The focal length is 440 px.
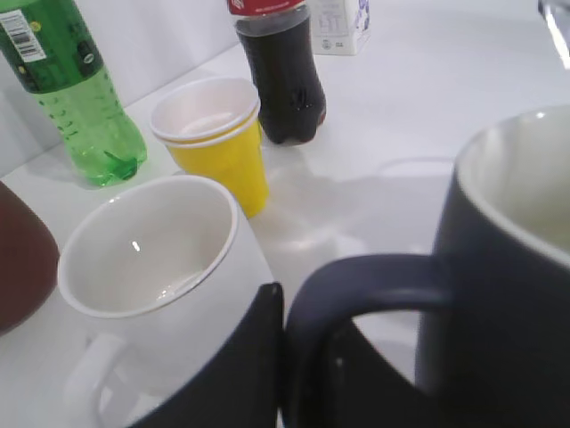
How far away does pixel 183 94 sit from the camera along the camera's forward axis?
299 mm

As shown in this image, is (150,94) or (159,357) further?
(150,94)

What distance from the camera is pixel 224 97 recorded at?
0.304 meters

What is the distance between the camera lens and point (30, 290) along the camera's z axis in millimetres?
276

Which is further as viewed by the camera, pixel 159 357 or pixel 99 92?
pixel 99 92

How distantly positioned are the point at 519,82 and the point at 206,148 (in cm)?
28.0

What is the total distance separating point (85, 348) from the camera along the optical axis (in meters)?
0.257

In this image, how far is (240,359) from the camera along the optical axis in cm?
8.1

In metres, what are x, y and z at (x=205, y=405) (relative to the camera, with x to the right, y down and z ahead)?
(-0.012, 0.031, 0.067)

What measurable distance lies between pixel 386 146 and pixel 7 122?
349mm

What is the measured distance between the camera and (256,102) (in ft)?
0.901

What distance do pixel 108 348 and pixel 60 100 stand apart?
227mm

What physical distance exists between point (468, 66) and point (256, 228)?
0.861ft

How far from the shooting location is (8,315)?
269mm

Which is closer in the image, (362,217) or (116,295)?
(116,295)

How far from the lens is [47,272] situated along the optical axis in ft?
0.944

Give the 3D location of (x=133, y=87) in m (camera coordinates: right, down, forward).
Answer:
(-0.169, -0.124, 0.491)

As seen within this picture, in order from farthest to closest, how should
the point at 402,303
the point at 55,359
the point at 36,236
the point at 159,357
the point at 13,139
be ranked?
1. the point at 13,139
2. the point at 36,236
3. the point at 55,359
4. the point at 159,357
5. the point at 402,303

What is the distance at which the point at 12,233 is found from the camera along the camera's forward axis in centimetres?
26.4

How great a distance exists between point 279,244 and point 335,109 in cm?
17.1

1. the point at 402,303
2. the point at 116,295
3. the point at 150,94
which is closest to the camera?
the point at 402,303

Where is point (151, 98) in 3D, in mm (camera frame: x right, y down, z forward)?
(-151, -114, 498)

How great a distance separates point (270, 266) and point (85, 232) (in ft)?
0.371
